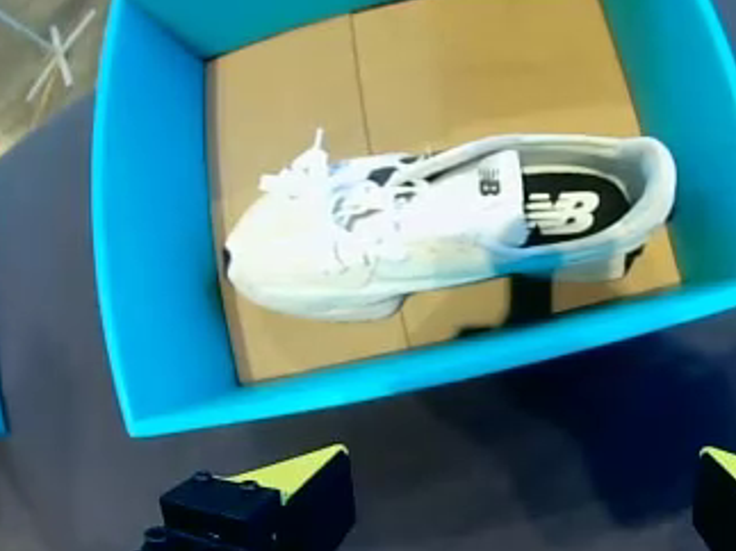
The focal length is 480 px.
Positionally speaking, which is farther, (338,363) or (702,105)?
(338,363)

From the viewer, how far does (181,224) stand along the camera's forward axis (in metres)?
0.348

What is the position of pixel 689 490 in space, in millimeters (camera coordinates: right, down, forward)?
(243, 178, 292)

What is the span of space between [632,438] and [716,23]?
11.71 inches

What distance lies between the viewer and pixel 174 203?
342 millimetres

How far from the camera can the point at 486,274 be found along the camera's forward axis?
0.255m

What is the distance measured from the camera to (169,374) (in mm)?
293

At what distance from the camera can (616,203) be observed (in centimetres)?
27.6

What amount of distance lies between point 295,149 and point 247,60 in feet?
0.344

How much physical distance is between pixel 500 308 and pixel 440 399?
0.081 metres

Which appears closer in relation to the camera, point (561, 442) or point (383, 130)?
point (561, 442)

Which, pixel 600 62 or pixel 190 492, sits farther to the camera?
pixel 600 62

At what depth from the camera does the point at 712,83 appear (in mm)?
199

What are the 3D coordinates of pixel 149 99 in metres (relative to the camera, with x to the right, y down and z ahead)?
(-0.174, -0.126, 0.319)

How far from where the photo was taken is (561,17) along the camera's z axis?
13.08 inches

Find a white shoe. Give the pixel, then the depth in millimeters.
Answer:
(429, 226), 247 millimeters

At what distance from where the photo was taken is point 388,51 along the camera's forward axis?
0.363m

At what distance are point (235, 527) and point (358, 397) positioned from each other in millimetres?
144
